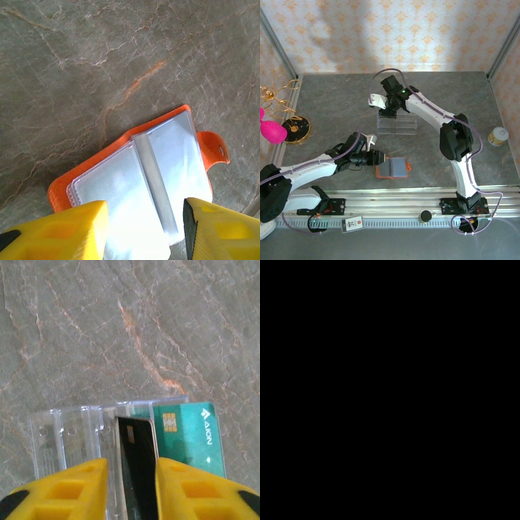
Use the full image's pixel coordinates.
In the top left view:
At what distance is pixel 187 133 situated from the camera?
0.18 m

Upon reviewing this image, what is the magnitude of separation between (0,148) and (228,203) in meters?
0.23

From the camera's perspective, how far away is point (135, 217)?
143mm

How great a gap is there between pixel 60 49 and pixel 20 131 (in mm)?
55

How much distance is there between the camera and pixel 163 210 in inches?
6.24

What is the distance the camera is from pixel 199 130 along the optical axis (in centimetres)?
20.7

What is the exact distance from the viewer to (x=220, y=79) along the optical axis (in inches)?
9.04

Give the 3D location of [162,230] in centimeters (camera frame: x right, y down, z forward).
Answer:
(2.4, 7.5, 15.8)

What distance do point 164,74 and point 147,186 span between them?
9.6cm

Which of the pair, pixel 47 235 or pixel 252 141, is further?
pixel 252 141

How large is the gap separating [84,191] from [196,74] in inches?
6.05

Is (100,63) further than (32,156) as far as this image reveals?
Yes

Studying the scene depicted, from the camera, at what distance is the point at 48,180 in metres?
0.13

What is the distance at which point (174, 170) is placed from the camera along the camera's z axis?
0.17 metres

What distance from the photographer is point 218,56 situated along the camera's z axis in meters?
0.23

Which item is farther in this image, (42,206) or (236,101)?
(236,101)

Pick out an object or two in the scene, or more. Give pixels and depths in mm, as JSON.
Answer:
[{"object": "table", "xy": [52, 65], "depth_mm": 131}]

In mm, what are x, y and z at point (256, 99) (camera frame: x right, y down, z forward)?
(171, -41, 276)
